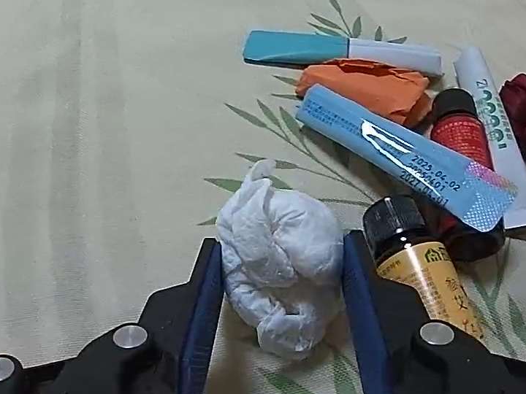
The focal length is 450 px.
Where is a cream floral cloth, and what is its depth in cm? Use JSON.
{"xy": [57, 87], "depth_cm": 19.0}
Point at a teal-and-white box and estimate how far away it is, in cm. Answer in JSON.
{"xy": [334, 49], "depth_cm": 20.6}
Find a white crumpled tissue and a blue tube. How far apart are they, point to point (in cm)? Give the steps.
White crumpled tissue: at (279, 271), depth ≈ 10.6 cm
Blue tube: at (408, 157), depth ≈ 14.8 cm
Difference across the image ≈ 5.1 cm
Depth difference = 14.8 - 10.6 = 4.2 cm
Total distance = sqrt(difference across the image^2 + depth difference^2) = sqrt(5.1^2 + 4.2^2) = 6.6 cm
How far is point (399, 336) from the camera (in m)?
0.074
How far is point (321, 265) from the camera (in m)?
0.105
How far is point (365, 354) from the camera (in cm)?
7.8
